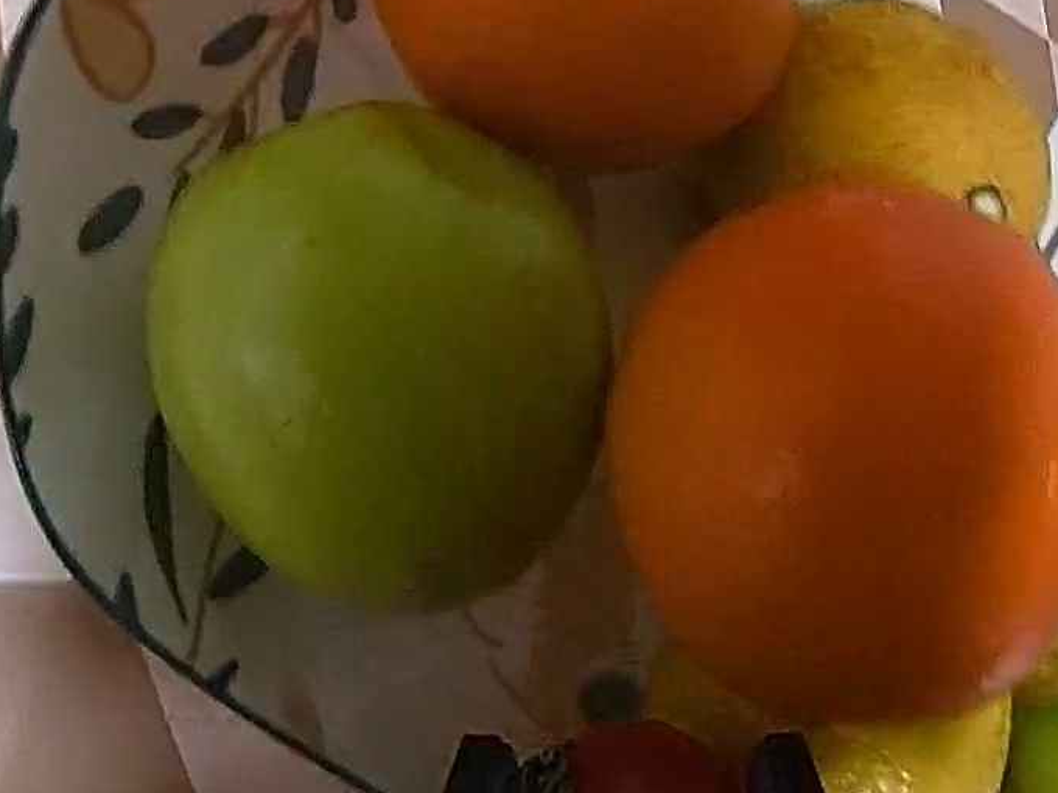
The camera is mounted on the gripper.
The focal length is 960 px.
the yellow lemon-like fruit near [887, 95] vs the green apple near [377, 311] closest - The green apple.
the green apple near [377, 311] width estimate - 2 inches.
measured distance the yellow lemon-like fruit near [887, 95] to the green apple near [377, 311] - 3 inches.
